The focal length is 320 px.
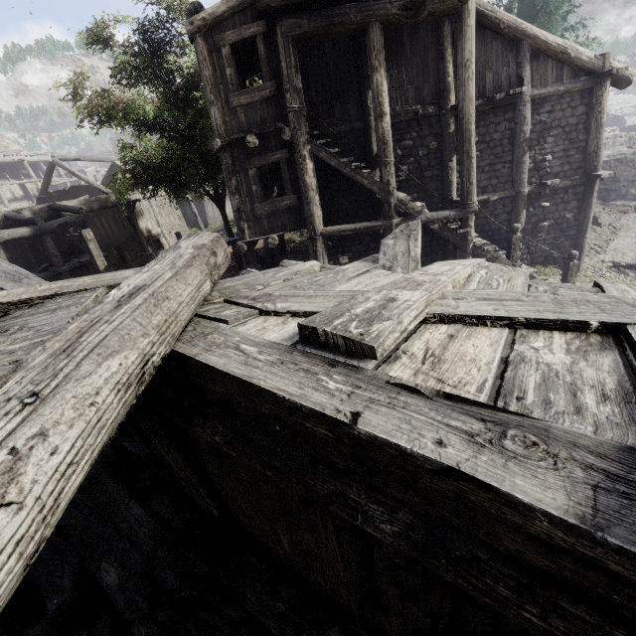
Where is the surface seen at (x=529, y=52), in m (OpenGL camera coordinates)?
(6.41, 8.07, -9.66)

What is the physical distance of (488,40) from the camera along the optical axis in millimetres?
9625

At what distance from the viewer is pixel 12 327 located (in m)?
1.96

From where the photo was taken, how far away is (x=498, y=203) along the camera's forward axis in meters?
11.5

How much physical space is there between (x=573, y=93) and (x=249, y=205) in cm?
1093

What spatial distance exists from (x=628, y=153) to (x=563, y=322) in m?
25.7

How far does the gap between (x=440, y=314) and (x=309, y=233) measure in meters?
8.23

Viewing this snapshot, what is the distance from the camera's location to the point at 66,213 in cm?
1931

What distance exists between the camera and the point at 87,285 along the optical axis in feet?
8.28

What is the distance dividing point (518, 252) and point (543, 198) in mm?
3127

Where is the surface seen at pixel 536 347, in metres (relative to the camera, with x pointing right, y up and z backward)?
(1.17, -0.16, -1.71)

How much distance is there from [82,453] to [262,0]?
10.1 metres

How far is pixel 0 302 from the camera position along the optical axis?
7.72 ft

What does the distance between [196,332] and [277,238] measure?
8173mm

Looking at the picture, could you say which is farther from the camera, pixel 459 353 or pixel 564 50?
pixel 564 50

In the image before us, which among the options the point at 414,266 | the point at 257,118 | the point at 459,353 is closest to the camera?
the point at 459,353

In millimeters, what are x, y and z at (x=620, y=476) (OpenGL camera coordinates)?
(955, -500, -1004)

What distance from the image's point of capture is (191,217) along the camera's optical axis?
113 feet

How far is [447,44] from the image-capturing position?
955 centimetres

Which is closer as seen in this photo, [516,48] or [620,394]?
[620,394]

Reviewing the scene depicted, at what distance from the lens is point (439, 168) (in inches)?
436

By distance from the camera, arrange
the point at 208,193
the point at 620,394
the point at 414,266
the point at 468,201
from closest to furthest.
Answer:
the point at 620,394 → the point at 414,266 → the point at 468,201 → the point at 208,193

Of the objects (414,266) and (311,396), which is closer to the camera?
(311,396)
